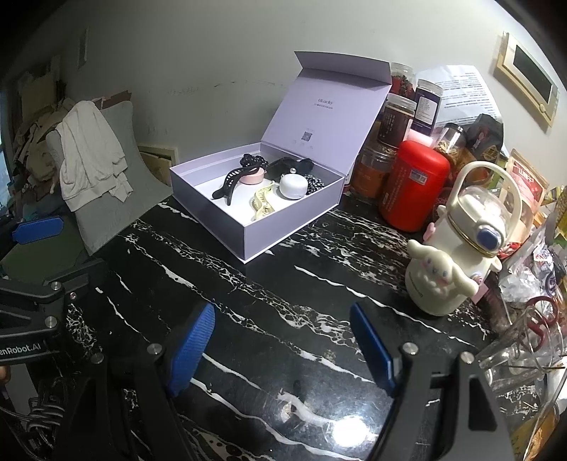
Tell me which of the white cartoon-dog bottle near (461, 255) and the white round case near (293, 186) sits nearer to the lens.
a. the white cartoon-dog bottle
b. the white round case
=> a.
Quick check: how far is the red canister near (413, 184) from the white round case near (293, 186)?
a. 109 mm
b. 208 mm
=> b.
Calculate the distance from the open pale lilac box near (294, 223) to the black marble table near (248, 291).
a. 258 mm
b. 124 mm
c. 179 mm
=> b.
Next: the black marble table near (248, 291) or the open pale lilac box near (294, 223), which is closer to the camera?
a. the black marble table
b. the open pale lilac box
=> a.
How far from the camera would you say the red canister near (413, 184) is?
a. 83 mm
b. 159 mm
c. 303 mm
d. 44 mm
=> c.
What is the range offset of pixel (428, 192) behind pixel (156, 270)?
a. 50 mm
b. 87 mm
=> a.
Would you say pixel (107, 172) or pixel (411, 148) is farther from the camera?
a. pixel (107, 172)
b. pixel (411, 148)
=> a.
